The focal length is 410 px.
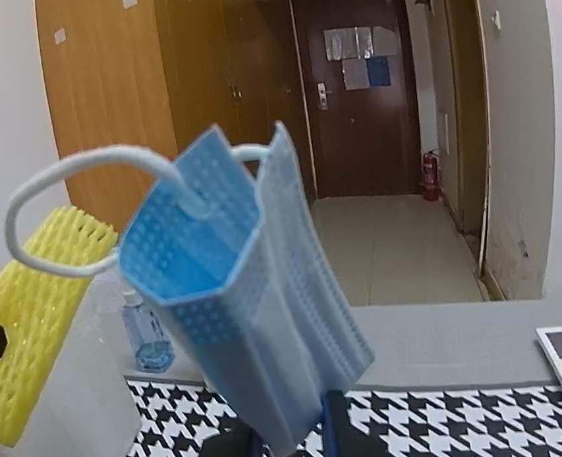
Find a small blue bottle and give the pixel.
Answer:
[149,335]

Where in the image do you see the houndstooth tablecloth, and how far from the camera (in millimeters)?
[456,428], 296 millimeters

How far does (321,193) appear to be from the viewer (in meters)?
3.975

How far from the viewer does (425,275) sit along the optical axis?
7.127 feet

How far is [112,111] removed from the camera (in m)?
1.435

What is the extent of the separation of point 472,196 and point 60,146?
8.092 feet

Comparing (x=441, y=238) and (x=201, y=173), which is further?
(x=441, y=238)

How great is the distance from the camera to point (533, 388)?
0.319m

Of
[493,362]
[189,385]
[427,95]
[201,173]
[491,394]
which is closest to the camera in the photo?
[201,173]

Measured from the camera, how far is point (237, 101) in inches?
80.85

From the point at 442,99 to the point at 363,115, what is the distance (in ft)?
2.753

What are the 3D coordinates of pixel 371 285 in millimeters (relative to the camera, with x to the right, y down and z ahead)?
(494, 305, 2142)

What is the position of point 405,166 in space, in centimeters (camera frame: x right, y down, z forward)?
(116.6, -61.2, 368.8)

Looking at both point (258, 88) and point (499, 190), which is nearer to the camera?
point (499, 190)

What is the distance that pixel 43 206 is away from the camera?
145.7 cm

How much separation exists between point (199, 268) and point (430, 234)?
2.883 metres

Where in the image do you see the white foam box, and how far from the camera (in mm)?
(72, 409), 256 mm

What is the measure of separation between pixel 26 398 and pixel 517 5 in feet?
5.324

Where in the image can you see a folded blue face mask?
(244,297)

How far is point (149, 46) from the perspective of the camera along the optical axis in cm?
131.8

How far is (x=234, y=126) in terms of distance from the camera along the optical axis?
78.80 inches
